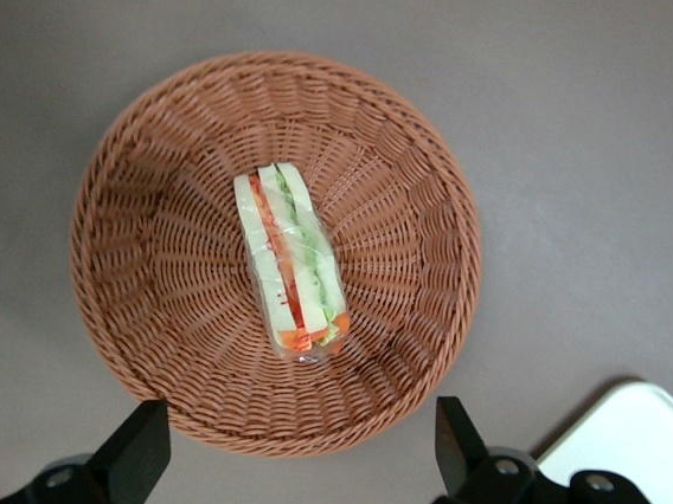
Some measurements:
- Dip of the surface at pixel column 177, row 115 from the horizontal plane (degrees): 59 deg
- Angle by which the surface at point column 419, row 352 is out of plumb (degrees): 29 deg
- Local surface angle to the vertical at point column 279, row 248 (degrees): 37 deg
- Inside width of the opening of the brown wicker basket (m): 0.271 meters
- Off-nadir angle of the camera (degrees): 10 deg
